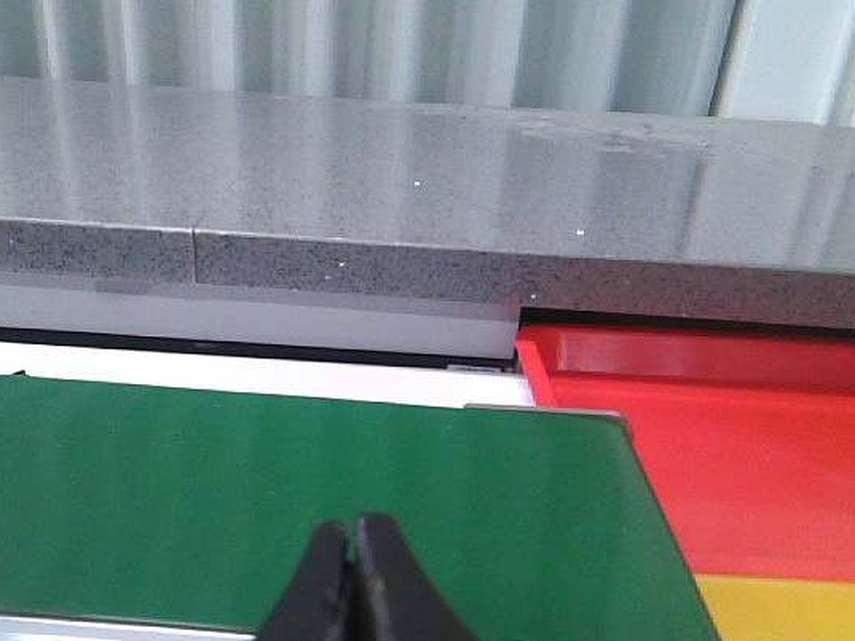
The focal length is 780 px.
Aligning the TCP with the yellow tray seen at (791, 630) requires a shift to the right.
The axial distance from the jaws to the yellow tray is 7.0 in.
